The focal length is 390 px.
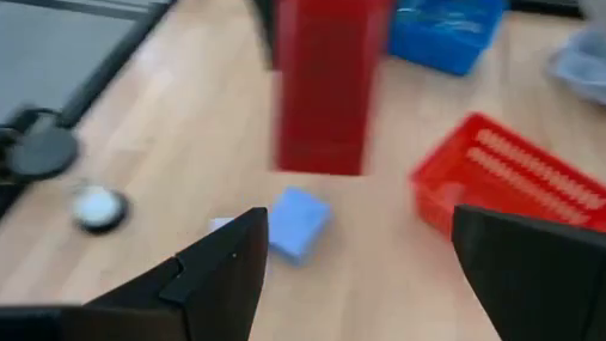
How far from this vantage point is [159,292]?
63 millimetres

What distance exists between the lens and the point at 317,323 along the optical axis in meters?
0.318

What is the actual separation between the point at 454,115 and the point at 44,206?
0.440 metres

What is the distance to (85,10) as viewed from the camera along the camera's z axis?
189.4 centimetres

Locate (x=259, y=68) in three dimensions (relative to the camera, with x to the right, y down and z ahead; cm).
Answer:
(-5.4, -12.9, 49.4)

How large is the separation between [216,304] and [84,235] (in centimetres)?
35.3

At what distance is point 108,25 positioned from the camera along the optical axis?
71.47 inches

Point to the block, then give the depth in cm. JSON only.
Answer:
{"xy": [326, 59], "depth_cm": 9.5}

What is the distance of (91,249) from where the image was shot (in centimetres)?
36.2

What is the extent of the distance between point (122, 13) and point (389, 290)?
6.516ft

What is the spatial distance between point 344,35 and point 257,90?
0.390 metres

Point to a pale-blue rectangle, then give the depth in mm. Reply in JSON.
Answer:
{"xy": [300, 223], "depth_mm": 339}

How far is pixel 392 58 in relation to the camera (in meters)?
0.499

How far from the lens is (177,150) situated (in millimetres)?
423

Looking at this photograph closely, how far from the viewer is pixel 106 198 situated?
1.200 feet

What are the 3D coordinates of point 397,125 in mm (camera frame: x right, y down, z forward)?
(108, -52, 435)

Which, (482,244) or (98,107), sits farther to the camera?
(98,107)

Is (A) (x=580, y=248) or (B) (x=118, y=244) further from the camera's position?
(B) (x=118, y=244)

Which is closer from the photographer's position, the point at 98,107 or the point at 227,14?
the point at 98,107
